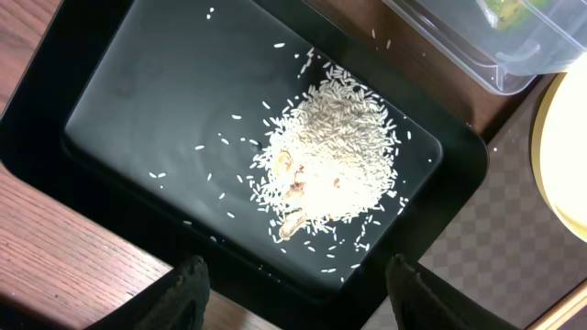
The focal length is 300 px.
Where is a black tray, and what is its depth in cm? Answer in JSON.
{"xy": [115, 145], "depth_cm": 21.9}
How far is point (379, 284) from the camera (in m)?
0.225
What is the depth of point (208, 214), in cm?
23.1
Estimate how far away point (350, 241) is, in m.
0.241
